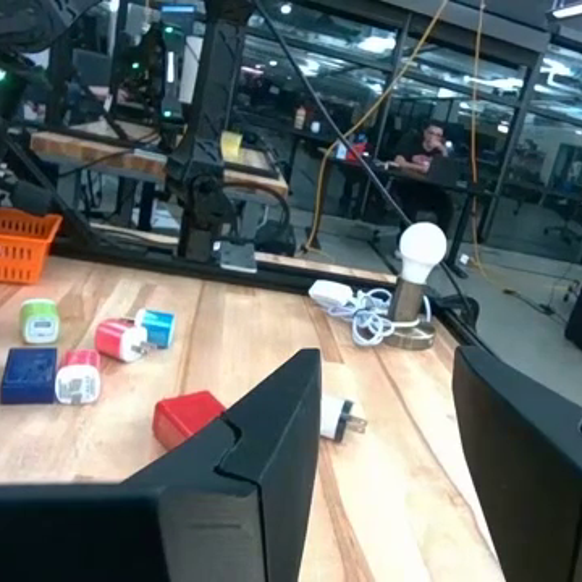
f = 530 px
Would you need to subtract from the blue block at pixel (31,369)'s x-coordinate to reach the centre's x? No
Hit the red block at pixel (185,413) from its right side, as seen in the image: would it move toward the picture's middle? No
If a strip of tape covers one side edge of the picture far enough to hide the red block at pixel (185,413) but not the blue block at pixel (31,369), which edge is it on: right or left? Right
